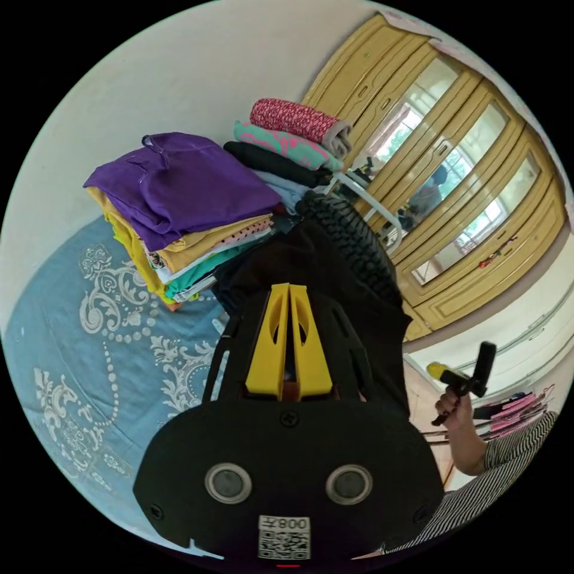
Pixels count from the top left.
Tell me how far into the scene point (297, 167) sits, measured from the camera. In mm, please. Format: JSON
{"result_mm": 547}
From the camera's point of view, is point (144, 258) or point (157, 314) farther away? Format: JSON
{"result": "point (157, 314)"}
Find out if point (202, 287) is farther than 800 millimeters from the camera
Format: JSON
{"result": false}
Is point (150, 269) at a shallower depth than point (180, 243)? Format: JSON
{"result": false}
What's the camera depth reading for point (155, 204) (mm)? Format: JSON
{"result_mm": 204}
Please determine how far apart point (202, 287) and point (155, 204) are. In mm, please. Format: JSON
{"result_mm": 263}
